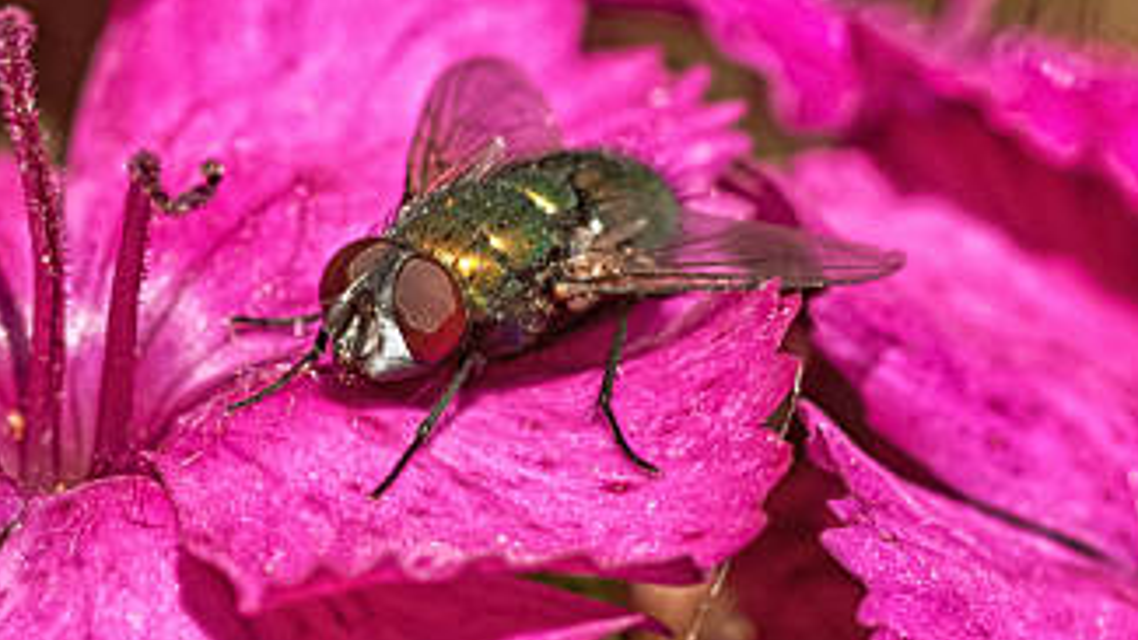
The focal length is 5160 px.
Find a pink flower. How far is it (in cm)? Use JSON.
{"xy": [124, 393], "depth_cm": 8.6}
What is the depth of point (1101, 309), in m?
0.095
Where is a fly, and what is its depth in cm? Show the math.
Position in the image: (530, 253)
Endpoints: (243, 323), (894, 253)
Size in pixels = √((894 − 243)² + (323 − 253)²) = 655 px
Actual size ≈ 1.1 cm
Depth = focal length × actual size / size in pixels = 5160 × 1.1 / 655 = 8.7 cm
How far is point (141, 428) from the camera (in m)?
0.088
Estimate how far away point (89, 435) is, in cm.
8.7
